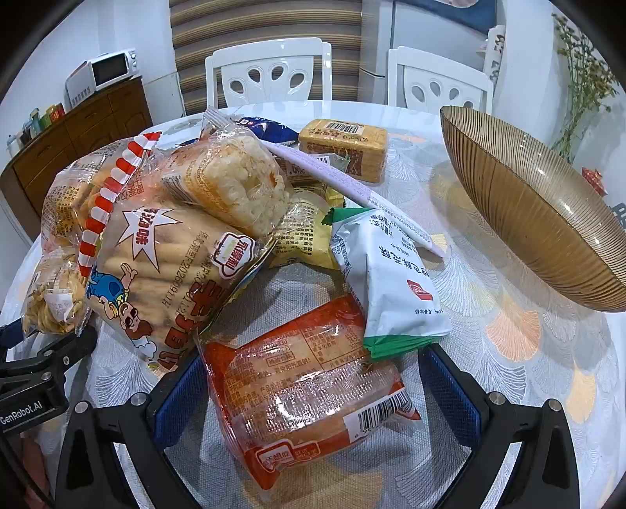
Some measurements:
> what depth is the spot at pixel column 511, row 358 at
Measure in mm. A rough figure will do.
The camera is separated from the spot at pixel column 511, row 358 by 97 millimetres.
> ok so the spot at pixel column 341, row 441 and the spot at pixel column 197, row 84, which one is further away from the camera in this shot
Given the spot at pixel column 341, row 441 and the spot at pixel column 197, row 84, the farther one from the lens is the spot at pixel column 197, row 84.
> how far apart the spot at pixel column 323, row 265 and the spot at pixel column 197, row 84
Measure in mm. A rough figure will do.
The vector from the spot at pixel column 323, row 265 to the spot at pixel column 197, row 84 has a length of 1882 millimetres.
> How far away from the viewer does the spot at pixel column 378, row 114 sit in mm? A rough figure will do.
The distance between the lens and the spot at pixel column 378, row 114 is 338 millimetres.
